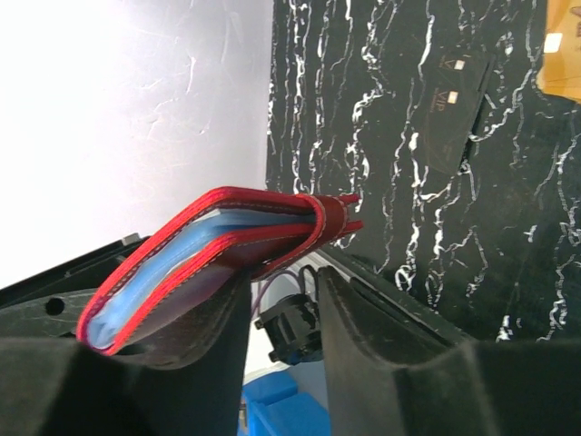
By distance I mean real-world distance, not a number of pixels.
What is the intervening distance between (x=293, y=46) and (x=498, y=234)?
43.4 centimetres

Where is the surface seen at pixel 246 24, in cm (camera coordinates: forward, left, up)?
(66.7, 7.5, 32.8)

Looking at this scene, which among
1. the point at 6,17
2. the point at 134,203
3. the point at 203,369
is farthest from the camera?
the point at 134,203

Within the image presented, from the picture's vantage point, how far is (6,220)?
0.582 meters

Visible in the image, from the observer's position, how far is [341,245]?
1.959 feet

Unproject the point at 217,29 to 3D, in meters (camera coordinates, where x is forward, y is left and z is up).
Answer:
(0.645, 0.120, 0.309)

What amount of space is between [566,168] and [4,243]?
719 mm

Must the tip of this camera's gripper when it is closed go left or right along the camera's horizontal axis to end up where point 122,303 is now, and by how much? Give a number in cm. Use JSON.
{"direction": "left", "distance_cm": 5.1}

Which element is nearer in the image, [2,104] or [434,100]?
[434,100]

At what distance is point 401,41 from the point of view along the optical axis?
1.468 feet

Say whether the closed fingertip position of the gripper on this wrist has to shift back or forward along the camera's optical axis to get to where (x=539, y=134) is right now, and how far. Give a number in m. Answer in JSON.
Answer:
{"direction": "forward", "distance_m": 0.186}

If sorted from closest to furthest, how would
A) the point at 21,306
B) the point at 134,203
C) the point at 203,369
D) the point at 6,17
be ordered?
1. the point at 203,369
2. the point at 21,306
3. the point at 6,17
4. the point at 134,203

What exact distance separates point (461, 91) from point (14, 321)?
39.9cm

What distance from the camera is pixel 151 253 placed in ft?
0.386

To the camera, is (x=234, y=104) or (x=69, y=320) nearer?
(x=69, y=320)

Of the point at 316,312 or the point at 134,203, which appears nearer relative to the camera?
the point at 316,312

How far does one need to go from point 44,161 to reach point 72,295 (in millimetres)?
502

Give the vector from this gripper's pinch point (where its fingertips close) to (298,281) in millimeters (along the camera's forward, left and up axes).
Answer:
(515, -15, -86)

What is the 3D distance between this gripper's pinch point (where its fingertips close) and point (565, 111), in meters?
0.299

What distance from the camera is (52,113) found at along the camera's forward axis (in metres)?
0.565

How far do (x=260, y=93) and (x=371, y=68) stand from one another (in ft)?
0.928

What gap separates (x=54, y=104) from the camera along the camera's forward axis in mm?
563

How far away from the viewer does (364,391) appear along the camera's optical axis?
6.8 centimetres

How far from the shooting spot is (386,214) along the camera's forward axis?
0.507m

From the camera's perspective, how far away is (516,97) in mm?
348

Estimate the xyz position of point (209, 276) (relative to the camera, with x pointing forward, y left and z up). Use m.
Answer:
(0.120, 0.025, -0.018)

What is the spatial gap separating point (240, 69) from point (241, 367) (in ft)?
2.125
